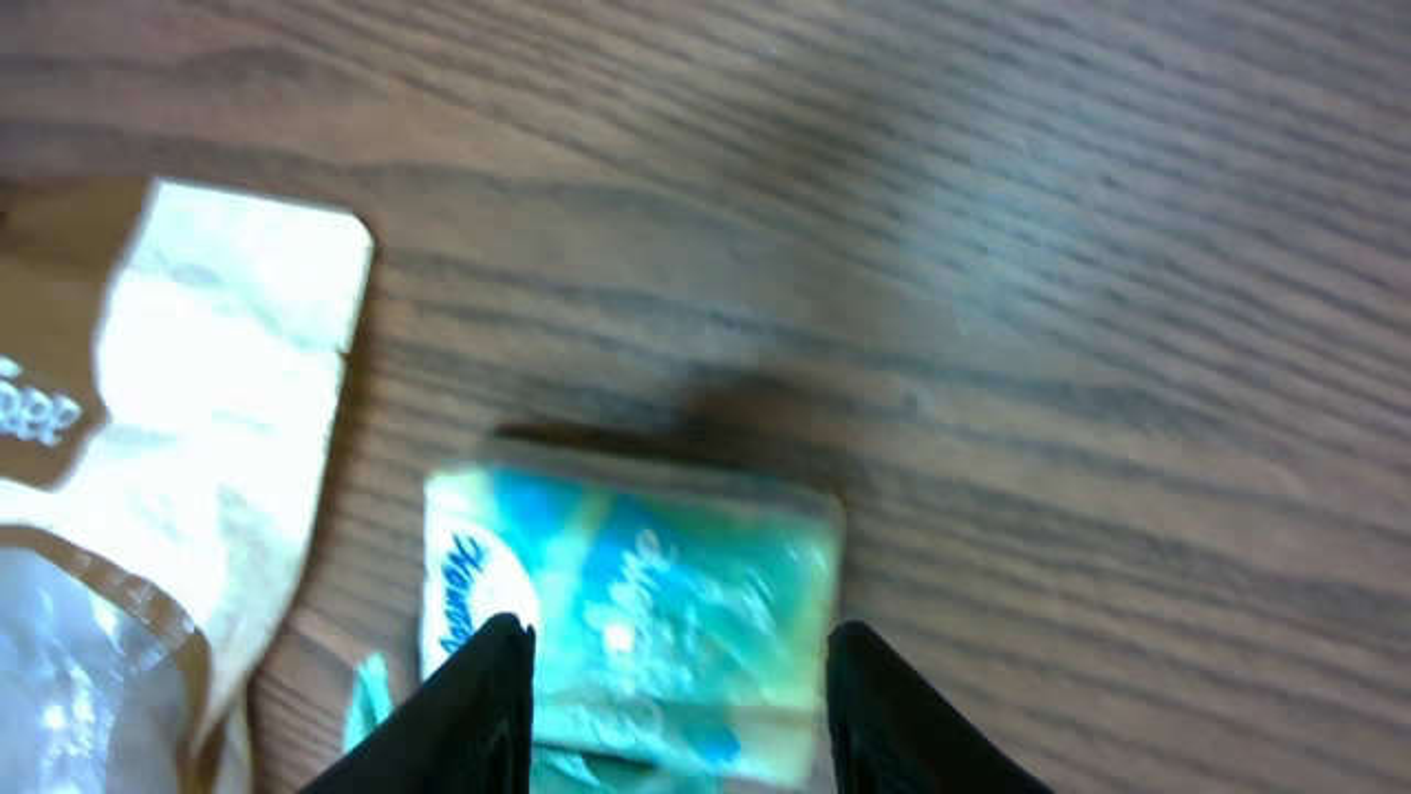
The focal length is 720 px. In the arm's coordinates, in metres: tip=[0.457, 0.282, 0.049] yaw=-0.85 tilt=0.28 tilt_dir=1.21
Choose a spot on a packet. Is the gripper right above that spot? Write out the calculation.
Packet: pixel (658, 561)
Spot straight below the gripper: (709, 612)
Offset right in the image ≈ -0.008 m
Offset up in the image ≈ 0.007 m
Image right, in the arm's axes = (cos(yaw), sin(yaw)) = (cos(-0.85), sin(-0.85)) = (0.660, -0.751)
Image up, in the arm's axes = (-sin(yaw), cos(yaw)) = (0.751, 0.660)
Move = offset right × image right + offset up × image up = -0.008 × (0.660, -0.751) + 0.007 × (0.751, 0.660) = (0.000, 0.011) m
New position = tip + move = (0.457, 0.282) + (0.000, 0.011) = (0.457, 0.293) m
Length of the move = √(0.000² + 0.011²) = 0.011 m
Lined up (within 0.02 m)? 0.011 < 0.02, so yes
